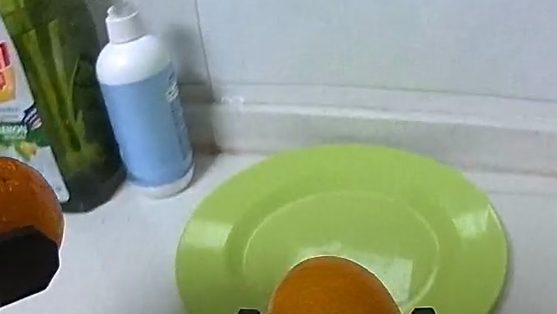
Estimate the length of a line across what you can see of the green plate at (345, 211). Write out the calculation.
Actual size ~ 22.4 cm
Edge pixels: (178, 242), (508, 246)
Size in pixels = sqrt((508 - 178)**2 + (246 - 242)**2) = 330 px
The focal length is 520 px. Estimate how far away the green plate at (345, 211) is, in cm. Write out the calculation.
Depth = focal length * actual size / size in pixels = 520 * 22.4 / 330 = 35.3 cm
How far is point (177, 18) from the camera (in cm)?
41.6
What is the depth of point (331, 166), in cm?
41.2
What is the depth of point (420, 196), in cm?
38.3
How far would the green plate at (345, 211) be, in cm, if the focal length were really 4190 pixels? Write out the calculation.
Depth = focal length * actual size / size in pixels = 4190 * 22.4 / 330 = 284.4 cm
